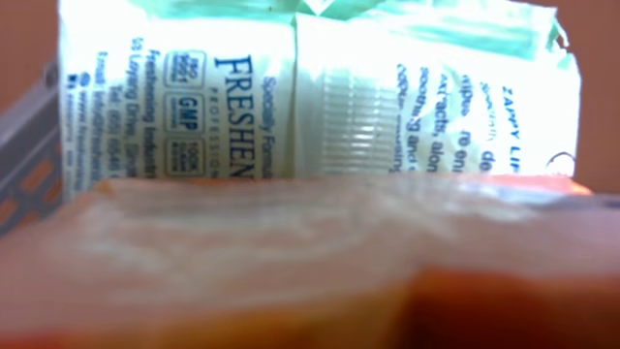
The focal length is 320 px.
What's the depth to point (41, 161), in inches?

Around 9.5 in

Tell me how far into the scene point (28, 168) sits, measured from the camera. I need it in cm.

Around 23.3 cm

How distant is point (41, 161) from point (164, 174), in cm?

Around 22.7 cm

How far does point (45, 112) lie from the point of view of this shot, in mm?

Around 231 mm

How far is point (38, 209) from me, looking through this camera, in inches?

Around 9.9 in

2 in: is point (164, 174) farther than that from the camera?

Yep

